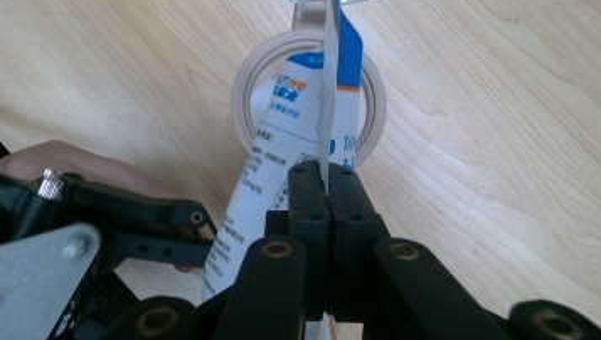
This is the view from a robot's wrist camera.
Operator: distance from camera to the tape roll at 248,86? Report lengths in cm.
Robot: ~18.4 cm.
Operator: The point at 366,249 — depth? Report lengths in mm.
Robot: ~80 mm.
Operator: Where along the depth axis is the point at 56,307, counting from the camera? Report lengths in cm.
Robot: ~10.4 cm.
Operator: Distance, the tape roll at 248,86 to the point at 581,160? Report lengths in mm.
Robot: ~274 mm.
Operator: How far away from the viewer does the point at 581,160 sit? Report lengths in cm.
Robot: ~29.4 cm.
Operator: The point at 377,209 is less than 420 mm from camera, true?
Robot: Yes.
